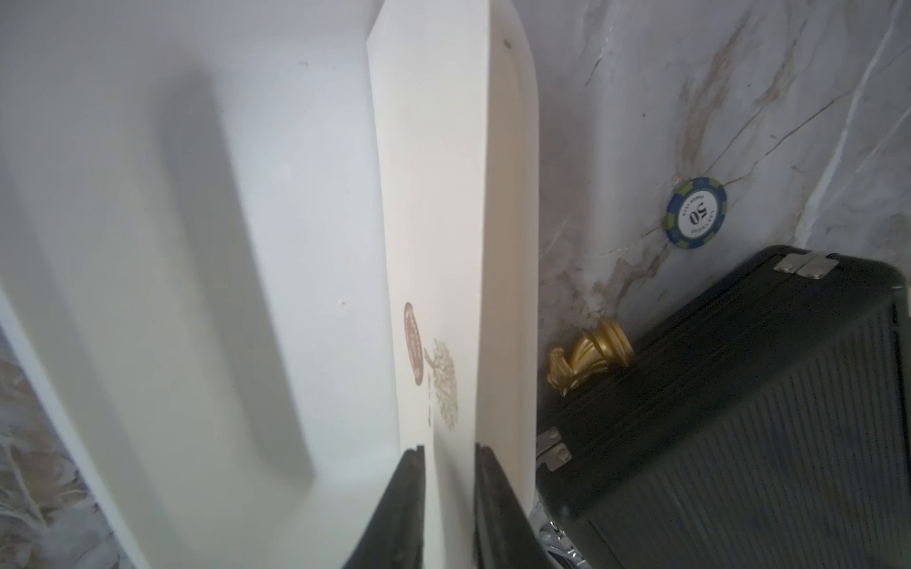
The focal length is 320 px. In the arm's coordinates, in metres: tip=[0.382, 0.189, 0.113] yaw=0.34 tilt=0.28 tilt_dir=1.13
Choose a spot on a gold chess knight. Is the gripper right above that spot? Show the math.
Gold chess knight: at (586, 358)
Going straight down, the gripper lands at: (450, 465)
Gap right in the picture ~ 0.098 m
Gap up in the picture ~ -0.016 m (measured parallel to the ground, though from here the point appears above the landing spot)
Picture right, in the arm's axes = (cos(yaw), sin(yaw)) = (cos(0.34), sin(0.34)) = (0.943, 0.333)
Picture up, in the arm's axes = (-sin(yaw), cos(yaw)) = (-0.333, 0.943)
Move = gap right * picture right + gap up * picture up = 0.098 * (0.943, 0.333) + (-0.016) * (-0.333, 0.943) = (0.098, 0.018) m
New position = tip + move = (0.382, 0.189) + (0.098, 0.018) = (0.480, 0.207) m
Distance to move = sqrt(0.098**2 + 0.018**2) = 0.100 m
Lined up (within 0.02 m)? 0.100 >= 0.02, so no
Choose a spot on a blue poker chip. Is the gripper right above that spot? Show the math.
Blue poker chip: at (696, 212)
Going straight down, the gripper lands at: (450, 465)
Gap right in the picture ~ 0.168 m
Gap up in the picture ~ 0.063 m
Picture right, in the arm's axes = (cos(yaw), sin(yaw)) = (cos(0.34), sin(0.34)) = (0.943, 0.333)
Picture up, in the arm's axes = (-sin(yaw), cos(yaw)) = (-0.333, 0.943)
Move = gap right * picture right + gap up * picture up = 0.168 * (0.943, 0.333) + 0.063 * (-0.333, 0.943) = (0.137, 0.115) m
New position = tip + move = (0.382, 0.189) + (0.137, 0.115) = (0.519, 0.304) m
Distance to move = sqrt(0.137**2 + 0.115**2) = 0.179 m
Lined up (within 0.02 m)? 0.179 >= 0.02, so no
